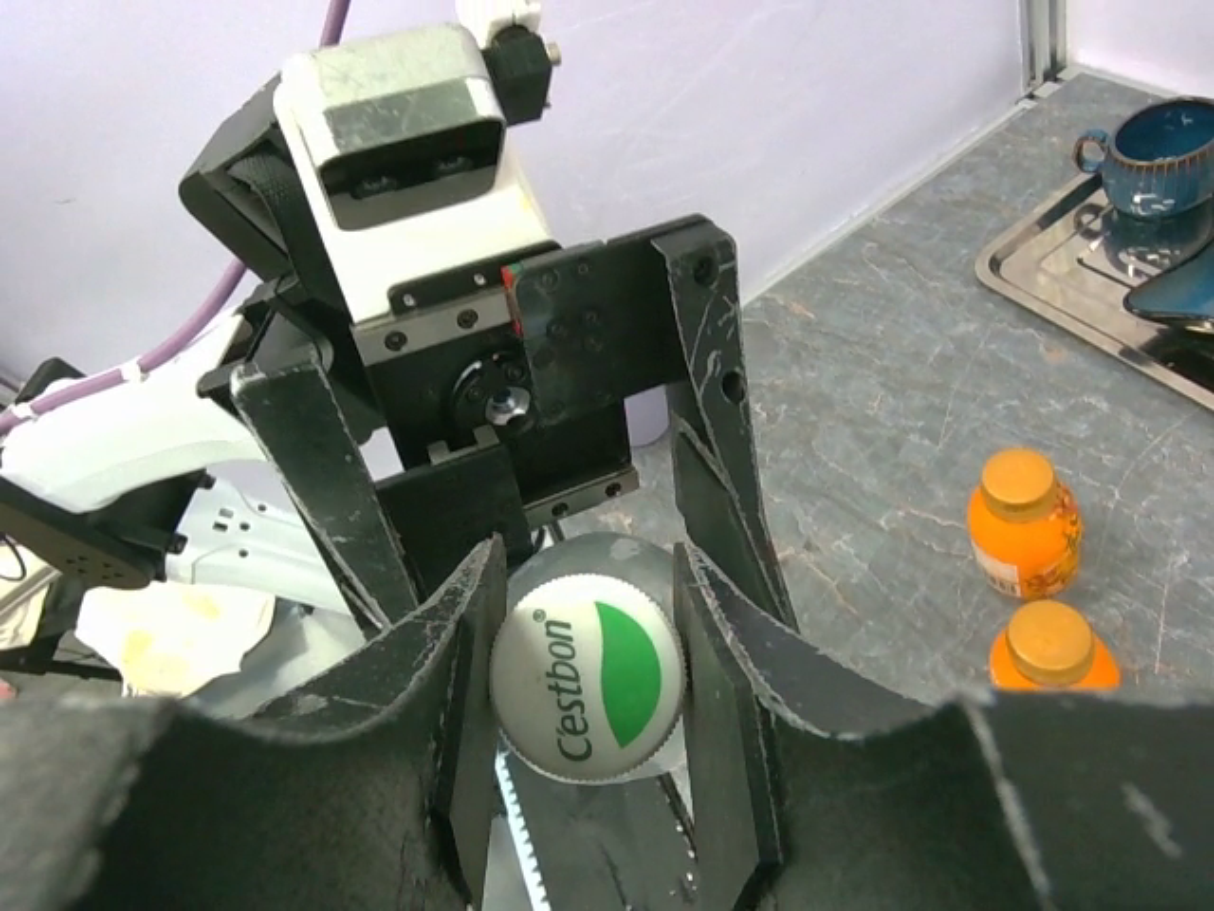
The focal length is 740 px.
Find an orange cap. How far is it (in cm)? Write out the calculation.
Position in the image: (1017, 475)
Edge pixels: (1018, 448), (1018, 519)
Size in pixels = 519 − 448 = 71 px
True size ≈ 4.2 cm
Depth = focal length × true size ÷ size in pixels = 740 × 4.2 ÷ 71 = 43.8 cm
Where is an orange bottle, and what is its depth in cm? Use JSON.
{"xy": [1027, 526], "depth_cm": 44.2}
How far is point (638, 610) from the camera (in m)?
0.119
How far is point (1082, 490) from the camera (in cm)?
52.8
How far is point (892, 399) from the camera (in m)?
0.645
